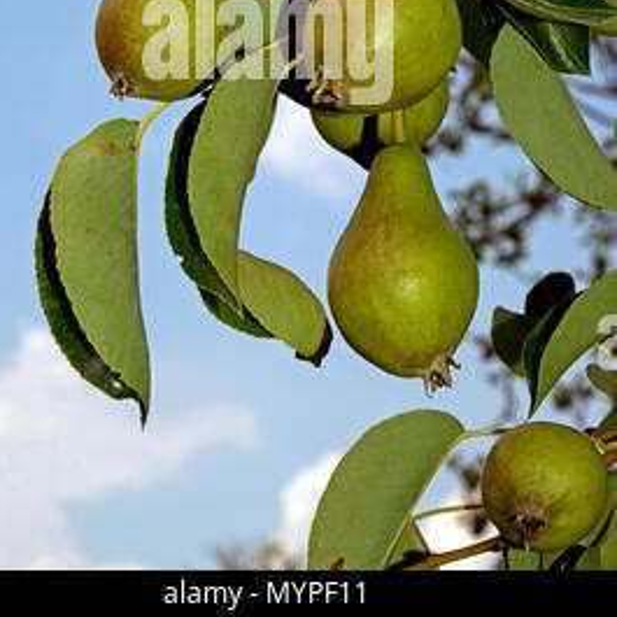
| the pear at (403, 273) width (real) | 5 cm |
| the green leaf at (103, 250) overall length | 10 cm |
| length estimate for the pear at (403, 273) | 8 cm |
| straight-line distance the green leaf at (103, 250) to the pear at (403, 273) | 11 cm |
